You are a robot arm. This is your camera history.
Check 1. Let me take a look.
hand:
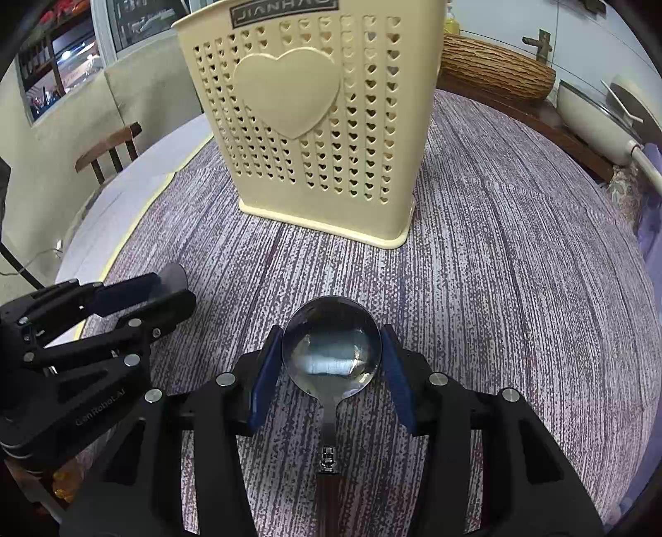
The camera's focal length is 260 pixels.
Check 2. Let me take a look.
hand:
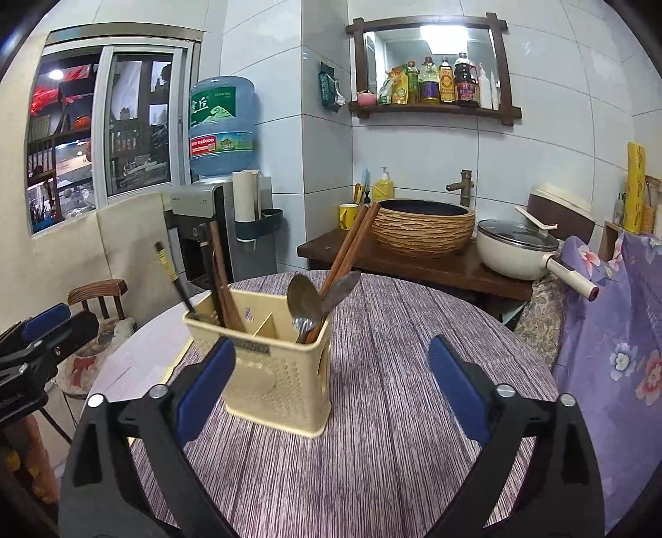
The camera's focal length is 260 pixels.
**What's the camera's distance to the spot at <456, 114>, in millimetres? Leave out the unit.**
836

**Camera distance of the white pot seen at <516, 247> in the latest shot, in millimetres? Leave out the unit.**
530

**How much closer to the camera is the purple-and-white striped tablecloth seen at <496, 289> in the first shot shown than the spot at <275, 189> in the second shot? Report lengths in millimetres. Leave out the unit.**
805

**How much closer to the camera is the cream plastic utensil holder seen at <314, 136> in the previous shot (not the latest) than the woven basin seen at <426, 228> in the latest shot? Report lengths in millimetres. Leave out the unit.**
572

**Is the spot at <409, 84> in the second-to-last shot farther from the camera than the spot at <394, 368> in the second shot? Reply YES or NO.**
NO.

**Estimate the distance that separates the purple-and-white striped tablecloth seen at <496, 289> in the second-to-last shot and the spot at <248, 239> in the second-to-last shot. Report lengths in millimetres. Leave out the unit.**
170

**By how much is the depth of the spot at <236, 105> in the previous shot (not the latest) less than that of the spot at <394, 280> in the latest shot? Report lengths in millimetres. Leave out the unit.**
512

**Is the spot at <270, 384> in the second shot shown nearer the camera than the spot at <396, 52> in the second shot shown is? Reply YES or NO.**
YES.

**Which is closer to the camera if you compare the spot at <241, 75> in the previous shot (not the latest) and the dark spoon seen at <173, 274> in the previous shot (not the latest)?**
spot at <241, 75> in the previous shot (not the latest)

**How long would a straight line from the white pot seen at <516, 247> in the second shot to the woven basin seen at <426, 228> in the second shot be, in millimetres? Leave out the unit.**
268

